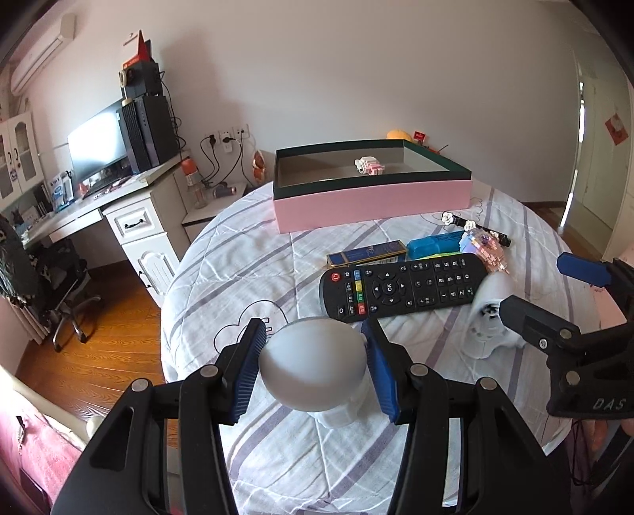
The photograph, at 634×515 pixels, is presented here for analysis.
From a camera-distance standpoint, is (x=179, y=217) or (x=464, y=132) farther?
(x=464, y=132)

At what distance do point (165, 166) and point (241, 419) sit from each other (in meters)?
1.157

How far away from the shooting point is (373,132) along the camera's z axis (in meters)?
1.288

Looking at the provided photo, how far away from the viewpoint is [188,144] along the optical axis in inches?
46.75

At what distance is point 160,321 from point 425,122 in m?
2.001

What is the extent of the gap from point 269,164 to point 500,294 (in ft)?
4.613

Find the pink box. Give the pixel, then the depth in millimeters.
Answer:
[372, 198], 290 millimeters

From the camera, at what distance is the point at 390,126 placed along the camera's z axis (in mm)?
1272

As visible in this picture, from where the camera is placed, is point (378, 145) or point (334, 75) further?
point (334, 75)

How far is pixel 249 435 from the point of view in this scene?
0.119 meters

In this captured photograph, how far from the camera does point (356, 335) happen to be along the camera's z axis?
0.102 m

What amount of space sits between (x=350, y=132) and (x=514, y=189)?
5.482 ft

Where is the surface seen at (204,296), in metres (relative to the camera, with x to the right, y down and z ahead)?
(-0.104, 0.034, 0.220)

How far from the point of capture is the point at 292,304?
0.204 m

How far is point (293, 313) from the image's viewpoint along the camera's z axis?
0.195 meters

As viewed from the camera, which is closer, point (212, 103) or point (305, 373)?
point (305, 373)

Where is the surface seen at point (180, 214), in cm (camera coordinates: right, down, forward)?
(-64.9, -23.1, 106.7)

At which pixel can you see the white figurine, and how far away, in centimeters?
[317,372], 9.1 centimeters

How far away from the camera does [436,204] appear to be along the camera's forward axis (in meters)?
0.303
